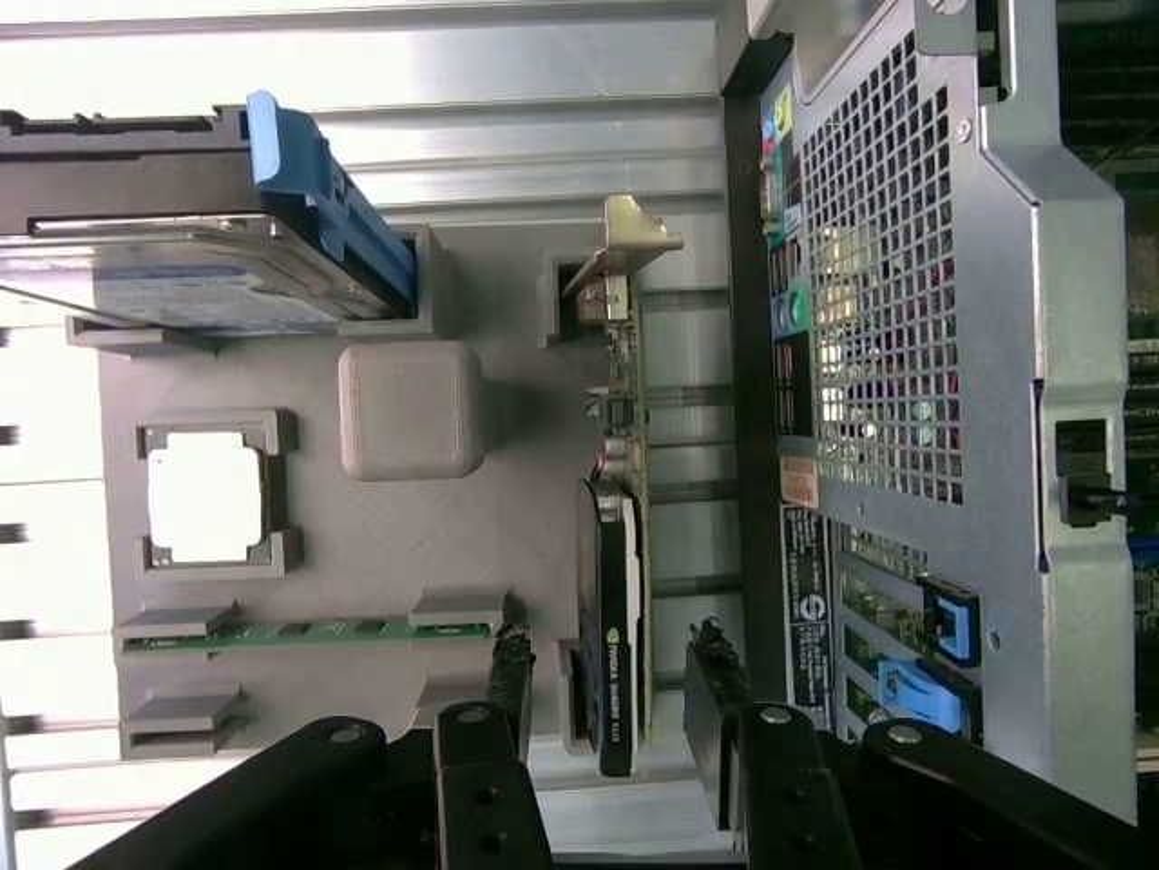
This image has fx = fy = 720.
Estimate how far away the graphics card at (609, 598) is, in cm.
22.4
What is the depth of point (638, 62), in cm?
29.0
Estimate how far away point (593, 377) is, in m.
0.292
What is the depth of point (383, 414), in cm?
14.7
